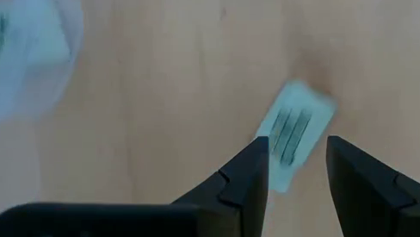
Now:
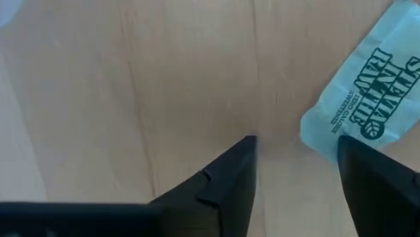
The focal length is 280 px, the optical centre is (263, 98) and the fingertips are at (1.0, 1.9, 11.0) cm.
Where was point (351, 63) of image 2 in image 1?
[269, 116]
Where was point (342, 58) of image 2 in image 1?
[263, 114]
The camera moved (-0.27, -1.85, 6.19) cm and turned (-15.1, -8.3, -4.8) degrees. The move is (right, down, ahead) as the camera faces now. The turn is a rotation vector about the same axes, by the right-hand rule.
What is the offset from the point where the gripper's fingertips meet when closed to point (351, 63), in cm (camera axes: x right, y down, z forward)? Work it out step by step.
Match in image 1: (269, 116)
Lens distortion: small
With the camera's turn undone = (269, 116) rotated by (15.1, 8.3, 4.8) degrees = (312, 43)
Shift in x = 312 - 351 = -39 px
Pixels from centre = 312 - 263 = 49 px
Depth = (focal length * move right - pixels from centre * move ahead) / shift = (280 * (-0.27) - 49 * 6.19) / (-39) = (-75.6 - 303.31) / (-39) = -378.91 / (-39) = 9.7 cm
Right of the camera = (x - centre x) * depth / focal length = (351 - 263) * 9.7 / 280 = 3.0 cm
Down from the camera = (y - centre y) * depth / focal length = (63 - 98) * 9.7 / 280 = -1.2 cm
Offset = (right, down, depth) - fingertips = (3.0, -1.2, 9.7) - (1.0, 1.9, 11.0) = (2.0, -3.1, -1.3) cm
Would the fingertips close on that exact spot? no
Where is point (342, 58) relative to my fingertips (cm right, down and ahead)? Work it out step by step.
Match in image 1: (263, 114)
Lens distortion: small
With the camera's turn undone = (263, 114) rotated by (15.1, 8.3, 4.8) degrees = (306, 41)
Shift in x = 306 - 342 = -36 px
Pixels from centre = 306 - 263 = 43 px
Depth = (focal length * move right - pixels from centre * move ahead) / shift = (280 * (-0.27) - 43 * 6.19) / (-36) = (-75.6 - 266.17) / (-36) = -341.77 / (-36) = 9.5 cm
Right of the camera = (x - centre x) * depth / focal length = (342 - 263) * 9.5 / 280 = 2.7 cm
Down from the camera = (y - centre y) * depth / focal length = (58 - 98) * 9.5 / 280 = -1.4 cm
Offset = (right, down, depth) - fingertips = (2.7, -1.4, 9.5) - (1.0, 1.9, 11.0) = (1.7, -3.3, -1.5) cm
Would the fingertips close on that exact spot? no
